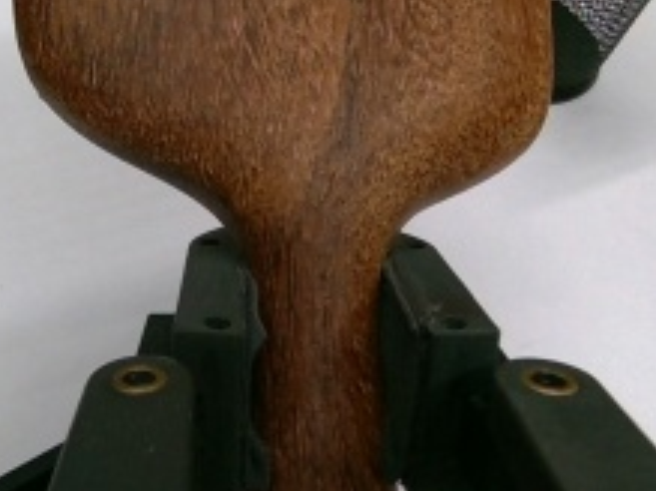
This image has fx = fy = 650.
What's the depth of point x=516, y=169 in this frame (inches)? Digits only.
10.5
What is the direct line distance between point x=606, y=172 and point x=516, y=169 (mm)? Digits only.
40
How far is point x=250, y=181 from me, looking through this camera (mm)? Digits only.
79
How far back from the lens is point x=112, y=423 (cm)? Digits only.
5.8
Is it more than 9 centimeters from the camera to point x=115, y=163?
yes
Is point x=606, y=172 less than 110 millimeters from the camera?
no
